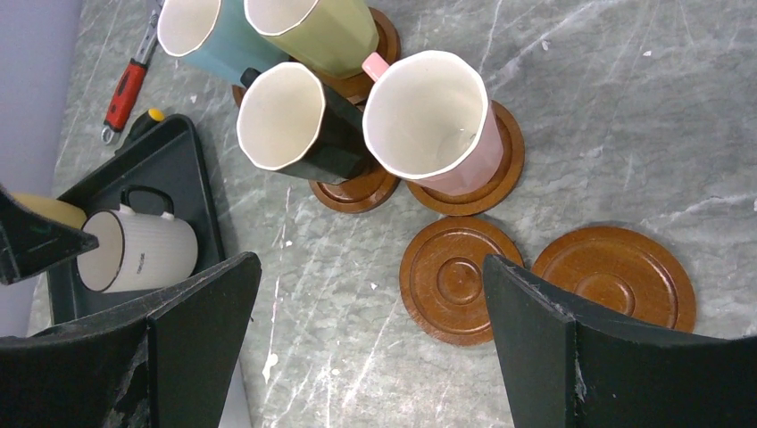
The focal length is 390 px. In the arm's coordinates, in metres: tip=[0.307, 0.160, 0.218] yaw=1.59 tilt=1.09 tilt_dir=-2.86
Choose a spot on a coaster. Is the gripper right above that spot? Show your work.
Coaster: pixel (448, 250)
Where the gripper would land: (486, 267)
Error right in the picture ≈ -0.030 m
Error up in the picture ≈ 0.016 m
Picture right, in the arm's axes = (cos(yaw), sin(yaw)) = (cos(1.59), sin(1.59)) = (-0.019, 1.000)
Picture up, in the arm's axes = (-sin(yaw), cos(yaw)) = (-1.000, -0.019)
Move = error right × picture right + error up × picture up = -0.030 × (-0.019, 1.000) + 0.016 × (-1.000, -0.019) = (-0.015, -0.030) m
New position = tip + move = (0.307, 0.160) + (-0.015, -0.030) = (0.292, 0.130) m
Distance to move = √((-0.015)² + (-0.030)²) = 0.034 m
Lined up (within 0.02 m)? 0.034 ≥ 0.02, so no
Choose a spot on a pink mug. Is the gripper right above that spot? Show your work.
Pink mug: pixel (429, 125)
Where the gripper would land: (486, 267)
Error right in the picture ≈ -0.029 m
Error up in the picture ≈ 0.114 m
Picture right, in the arm's axes = (cos(yaw), sin(yaw)) = (cos(1.59), sin(1.59)) = (-0.019, 1.000)
Picture up, in the arm's axes = (-sin(yaw), cos(yaw)) = (-1.000, -0.019)
Move = error right × picture right + error up × picture up = -0.029 × (-0.019, 1.000) + 0.114 × (-1.000, -0.019) = (-0.113, -0.031) m
New position = tip + move = (0.307, 0.160) + (-0.113, -0.031) = (0.194, 0.129) m
Distance to move = √((-0.113)² + (-0.031)²) = 0.117 m
Lined up (within 0.02 m)? 0.117 ≥ 0.02, so no
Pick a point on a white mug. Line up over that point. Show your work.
White mug: pixel (143, 259)
Where the gripper would land: (486, 267)
Error right in the picture ≈ -0.342 m
Error up in the picture ≈ 0.009 m
Picture right, in the arm's axes = (cos(yaw), sin(yaw)) = (cos(1.59), sin(1.59)) = (-0.019, 1.000)
Picture up, in the arm's axes = (-sin(yaw), cos(yaw)) = (-1.000, -0.019)
Move = error right × picture right + error up × picture up = -0.342 × (-0.019, 1.000) + 0.009 × (-1.000, -0.019) = (-0.003, -0.342) m
New position = tip + move = (0.307, 0.160) + (-0.003, -0.342) = (0.304, -0.182) m
Distance to move = √((-0.003)² + (-0.342)²) = 0.342 m
Lined up before moving (within 0.02 m)? 0.342 ≥ 0.02, so no
